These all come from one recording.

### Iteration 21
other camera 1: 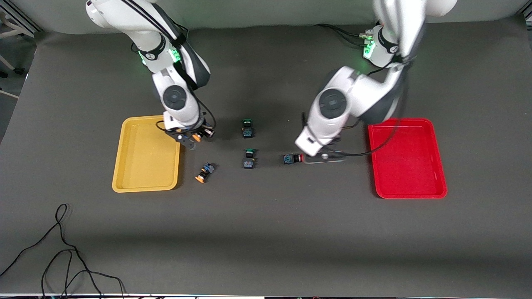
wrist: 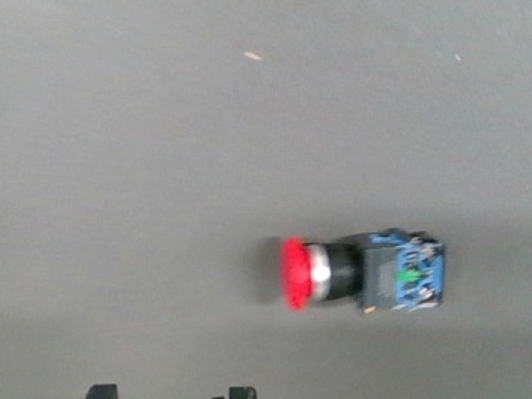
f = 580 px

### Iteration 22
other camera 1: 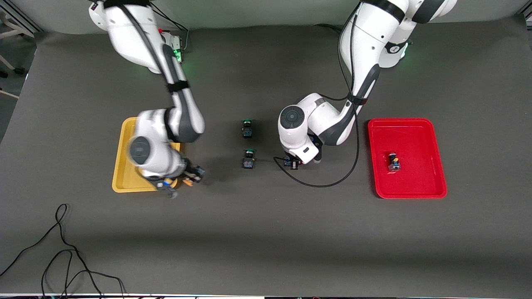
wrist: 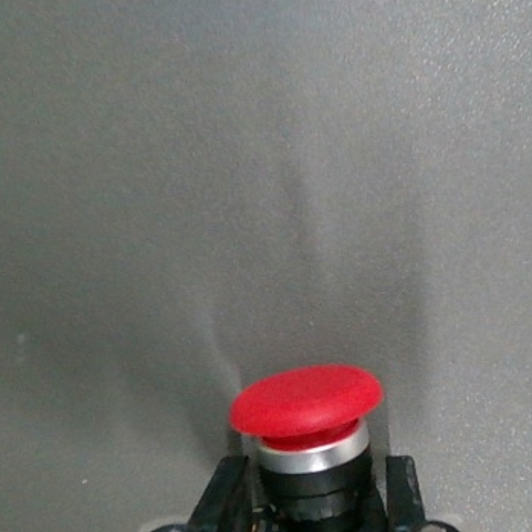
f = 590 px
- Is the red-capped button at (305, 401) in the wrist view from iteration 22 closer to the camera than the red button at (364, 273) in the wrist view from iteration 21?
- Yes
